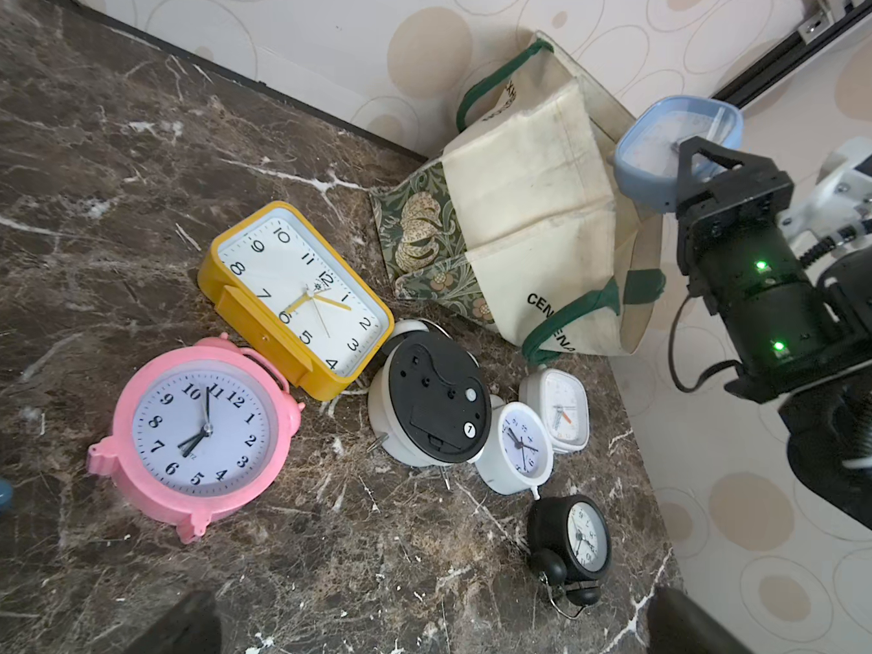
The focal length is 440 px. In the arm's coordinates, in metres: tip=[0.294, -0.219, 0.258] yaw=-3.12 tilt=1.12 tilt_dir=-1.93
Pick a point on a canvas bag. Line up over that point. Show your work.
Canvas bag: at (529, 202)
Going straight down, the gripper lands at: (187, 629)
Gap right in the picture ≈ 0.188 m
Gap up in the picture ≈ 0.339 m
Picture right, in the arm's axes = (cos(yaw), sin(yaw)) = (cos(-3.12), sin(-3.12)) = (-1.000, -0.022)
Picture up, in the arm's axes = (-sin(yaw), cos(yaw)) = (0.022, -1.000)
Move = gap right × picture right + gap up × picture up = 0.188 × (-1.000, -0.022) + 0.339 × (0.022, -1.000) = (-0.181, -0.343) m
New position = tip + move = (0.294, -0.219) + (-0.181, -0.343) = (0.113, -0.562) m
Length of the move = √((-0.181)² + (-0.343)²) = 0.388 m
Lined up already (within 0.02 m)? 0.388 ≥ 0.02, so no
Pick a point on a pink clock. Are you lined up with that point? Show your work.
Pink clock: at (200, 431)
Going straight down, the gripper lands at: (187, 629)
Gap right in the picture ≈ -0.025 m, after correcting for the viewing angle (in raw pixels, the point is right of the landing spot)
Gap up in the picture ≈ 0.106 m
Picture right, in the arm's axes = (cos(yaw), sin(yaw)) = (cos(-3.12), sin(-3.12)) = (-1.000, -0.022)
Picture up, in the arm's axes = (-sin(yaw), cos(yaw)) = (0.022, -1.000)
Move = gap right × picture right + gap up × picture up = -0.025 × (-1.000, -0.022) + 0.106 × (0.022, -1.000) = (0.027, -0.105) m
New position = tip + move = (0.294, -0.219) + (0.027, -0.105) = (0.321, -0.324) m
Length of the move = √(0.027² + (-0.105)²) = 0.108 m
Lined up (within 0.02 m)? 0.108 ≥ 0.02, so no
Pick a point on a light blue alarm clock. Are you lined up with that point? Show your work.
Light blue alarm clock: at (672, 148)
Going straight down, the gripper lands at: (187, 629)
Gap right in the picture ≈ 0.247 m
Gap up in the picture ≈ 0.341 m
Picture right, in the arm's axes = (cos(yaw), sin(yaw)) = (cos(-3.12), sin(-3.12)) = (-1.000, -0.022)
Picture up, in the arm's axes = (-sin(yaw), cos(yaw)) = (0.022, -1.000)
Move = gap right × picture right + gap up × picture up = 0.247 × (-1.000, -0.022) + 0.341 × (0.022, -1.000) = (-0.239, -0.346) m
New position = tip + move = (0.294, -0.219) + (-0.239, -0.346) = (0.055, -0.565) m
Length of the move = √((-0.239)² + (-0.346)²) = 0.421 m
Lined up (within 0.02 m)? 0.421 ≥ 0.02, so no
